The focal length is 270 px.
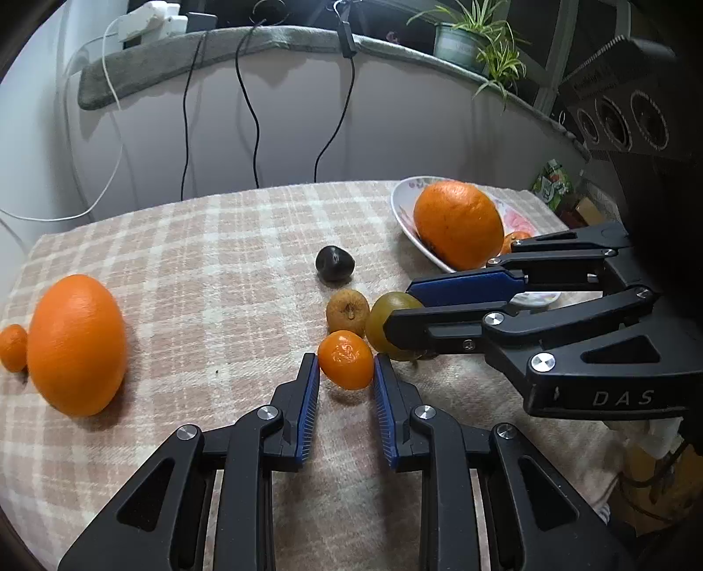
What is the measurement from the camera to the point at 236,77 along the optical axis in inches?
10.85

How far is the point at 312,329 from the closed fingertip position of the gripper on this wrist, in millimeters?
37

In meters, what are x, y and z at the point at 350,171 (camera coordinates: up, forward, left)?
(0.233, 0.485, -0.008)

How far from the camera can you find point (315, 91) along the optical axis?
34.0cm

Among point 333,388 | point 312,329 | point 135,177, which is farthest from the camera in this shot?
point 135,177

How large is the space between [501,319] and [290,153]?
1.448 feet

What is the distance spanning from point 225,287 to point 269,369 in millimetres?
66

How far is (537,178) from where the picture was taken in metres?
0.69

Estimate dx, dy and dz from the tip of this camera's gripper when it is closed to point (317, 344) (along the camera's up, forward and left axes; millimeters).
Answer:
(5, 21, 17)

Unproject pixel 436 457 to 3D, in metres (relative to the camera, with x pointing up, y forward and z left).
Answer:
(-0.044, 0.059, -0.024)

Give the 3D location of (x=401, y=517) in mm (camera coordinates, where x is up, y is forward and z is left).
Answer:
(-105, 91, -26)

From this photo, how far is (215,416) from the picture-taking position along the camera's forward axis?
114 millimetres

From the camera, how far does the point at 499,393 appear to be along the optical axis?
0.469 feet

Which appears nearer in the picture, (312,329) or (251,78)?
(312,329)

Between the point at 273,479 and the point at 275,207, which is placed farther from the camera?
the point at 275,207

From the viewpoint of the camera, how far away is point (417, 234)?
0.20 m

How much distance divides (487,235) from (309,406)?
151mm

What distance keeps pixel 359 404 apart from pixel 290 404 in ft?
0.19

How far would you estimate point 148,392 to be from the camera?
0.11m

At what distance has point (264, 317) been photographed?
15.9 cm

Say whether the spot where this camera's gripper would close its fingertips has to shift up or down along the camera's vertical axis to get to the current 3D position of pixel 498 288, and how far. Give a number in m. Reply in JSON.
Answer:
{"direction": "up", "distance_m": 0.036}

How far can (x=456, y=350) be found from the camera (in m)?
0.09

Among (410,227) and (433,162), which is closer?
(410,227)

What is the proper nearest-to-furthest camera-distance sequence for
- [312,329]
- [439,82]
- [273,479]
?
[273,479] → [312,329] → [439,82]

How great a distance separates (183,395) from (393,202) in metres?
0.20

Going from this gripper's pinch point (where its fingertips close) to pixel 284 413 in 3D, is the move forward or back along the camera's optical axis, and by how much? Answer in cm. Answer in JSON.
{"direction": "back", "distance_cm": 5.1}

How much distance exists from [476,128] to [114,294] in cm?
69.7
